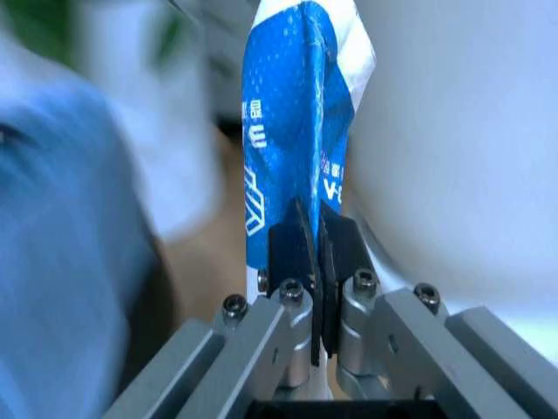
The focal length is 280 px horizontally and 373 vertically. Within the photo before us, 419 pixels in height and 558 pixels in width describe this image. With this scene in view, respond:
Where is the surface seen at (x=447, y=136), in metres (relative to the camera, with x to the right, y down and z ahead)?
(0.172, -0.058, 0.282)

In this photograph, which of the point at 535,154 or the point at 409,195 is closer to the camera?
the point at 535,154

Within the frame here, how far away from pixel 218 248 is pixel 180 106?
0.292 metres

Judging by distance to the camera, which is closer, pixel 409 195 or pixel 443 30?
pixel 443 30

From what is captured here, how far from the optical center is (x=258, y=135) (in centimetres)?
14.0

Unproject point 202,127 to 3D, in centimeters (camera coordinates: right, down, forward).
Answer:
(-17.0, -14.7, 64.9)

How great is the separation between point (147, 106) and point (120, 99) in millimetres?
50

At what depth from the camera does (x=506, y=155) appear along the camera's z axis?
244mm

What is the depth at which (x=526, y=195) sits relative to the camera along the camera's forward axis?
243 mm

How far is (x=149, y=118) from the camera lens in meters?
0.588

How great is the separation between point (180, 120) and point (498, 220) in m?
0.567

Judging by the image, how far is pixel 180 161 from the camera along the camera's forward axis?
645 millimetres

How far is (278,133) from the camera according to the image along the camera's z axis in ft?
0.444

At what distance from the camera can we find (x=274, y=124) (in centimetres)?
13.5

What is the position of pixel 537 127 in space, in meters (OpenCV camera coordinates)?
(0.208, -0.052, 0.223)

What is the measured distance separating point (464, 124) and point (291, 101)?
22.1 centimetres

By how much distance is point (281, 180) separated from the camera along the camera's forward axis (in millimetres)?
139

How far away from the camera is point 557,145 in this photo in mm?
219

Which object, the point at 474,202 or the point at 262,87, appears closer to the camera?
the point at 262,87

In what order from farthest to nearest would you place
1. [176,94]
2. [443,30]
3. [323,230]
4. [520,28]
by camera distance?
1. [176,94]
2. [443,30]
3. [520,28]
4. [323,230]

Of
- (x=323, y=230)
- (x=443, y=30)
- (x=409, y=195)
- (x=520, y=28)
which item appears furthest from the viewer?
(x=409, y=195)

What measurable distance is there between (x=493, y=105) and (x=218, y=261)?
0.608 metres

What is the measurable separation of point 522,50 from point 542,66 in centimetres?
1.6
